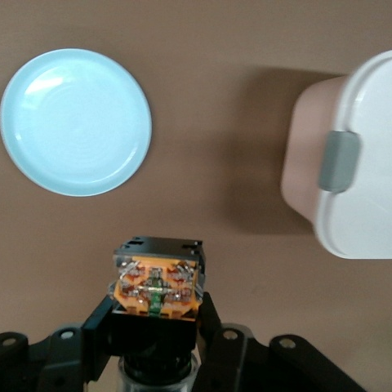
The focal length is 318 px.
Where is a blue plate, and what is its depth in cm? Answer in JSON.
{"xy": [76, 121], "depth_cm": 41.7}
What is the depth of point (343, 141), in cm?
33.1
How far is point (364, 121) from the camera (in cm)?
33.0
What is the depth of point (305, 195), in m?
0.415
